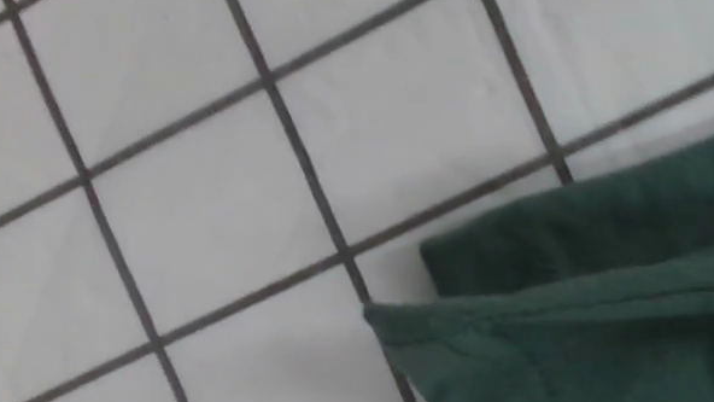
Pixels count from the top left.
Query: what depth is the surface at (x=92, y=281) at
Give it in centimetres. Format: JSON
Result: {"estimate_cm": 25.8}
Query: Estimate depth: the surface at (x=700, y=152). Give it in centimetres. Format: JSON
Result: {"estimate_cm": 21.3}
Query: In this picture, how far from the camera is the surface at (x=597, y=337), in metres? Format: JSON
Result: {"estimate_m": 0.225}
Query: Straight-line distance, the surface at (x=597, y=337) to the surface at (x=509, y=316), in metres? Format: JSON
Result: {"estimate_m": 0.019}
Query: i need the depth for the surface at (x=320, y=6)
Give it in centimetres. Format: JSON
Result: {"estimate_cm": 23.5}
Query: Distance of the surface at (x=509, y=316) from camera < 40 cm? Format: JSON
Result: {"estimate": true}
